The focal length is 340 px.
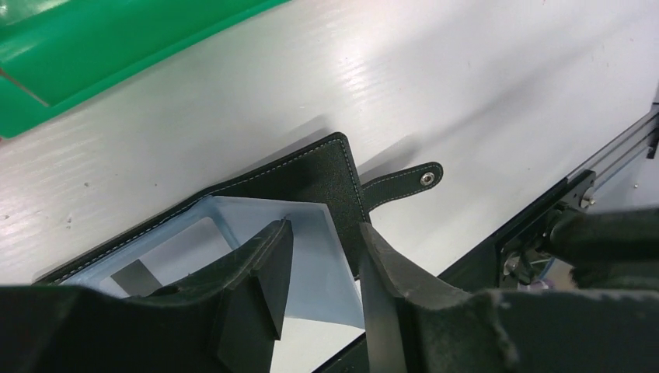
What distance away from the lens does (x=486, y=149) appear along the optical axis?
292mm

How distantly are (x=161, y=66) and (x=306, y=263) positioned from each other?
110 millimetres

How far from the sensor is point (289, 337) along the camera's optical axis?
240 millimetres

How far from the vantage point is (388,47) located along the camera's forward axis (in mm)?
198

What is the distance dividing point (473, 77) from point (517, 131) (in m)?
0.09

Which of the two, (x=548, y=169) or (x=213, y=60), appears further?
(x=548, y=169)

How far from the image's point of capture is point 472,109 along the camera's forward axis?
10.31 inches

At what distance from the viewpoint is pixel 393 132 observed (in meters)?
0.23

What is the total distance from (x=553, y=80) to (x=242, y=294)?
351 mm

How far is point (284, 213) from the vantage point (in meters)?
0.16

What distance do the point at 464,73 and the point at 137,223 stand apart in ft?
0.75

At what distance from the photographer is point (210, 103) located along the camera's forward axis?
0.15m

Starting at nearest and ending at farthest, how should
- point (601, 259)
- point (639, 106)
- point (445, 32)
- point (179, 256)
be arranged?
point (601, 259)
point (179, 256)
point (445, 32)
point (639, 106)

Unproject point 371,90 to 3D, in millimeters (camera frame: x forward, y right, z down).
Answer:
(203, 23, -60)

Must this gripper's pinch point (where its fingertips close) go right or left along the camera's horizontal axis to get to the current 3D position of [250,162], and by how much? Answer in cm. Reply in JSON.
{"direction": "left", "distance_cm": 3.9}

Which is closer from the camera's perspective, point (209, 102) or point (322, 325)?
point (209, 102)

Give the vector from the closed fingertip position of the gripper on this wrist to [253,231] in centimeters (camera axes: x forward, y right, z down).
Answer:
(2.1, -3.6, 0.4)

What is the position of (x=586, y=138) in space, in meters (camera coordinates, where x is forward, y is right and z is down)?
(0.398, 0.301, -0.062)

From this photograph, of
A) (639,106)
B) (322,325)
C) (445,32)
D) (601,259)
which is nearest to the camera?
(601,259)

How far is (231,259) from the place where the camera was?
0.317 feet

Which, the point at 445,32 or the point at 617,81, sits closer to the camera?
the point at 445,32

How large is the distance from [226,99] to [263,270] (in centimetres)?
9.9

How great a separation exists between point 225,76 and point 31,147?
0.08 m

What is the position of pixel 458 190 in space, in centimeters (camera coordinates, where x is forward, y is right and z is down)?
(29.1, 10.7, 0.0)

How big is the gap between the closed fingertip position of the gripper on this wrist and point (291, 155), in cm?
4.6

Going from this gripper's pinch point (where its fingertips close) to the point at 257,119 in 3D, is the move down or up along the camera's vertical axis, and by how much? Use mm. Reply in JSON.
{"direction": "up", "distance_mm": 52}

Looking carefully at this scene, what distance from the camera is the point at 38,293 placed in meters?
0.03
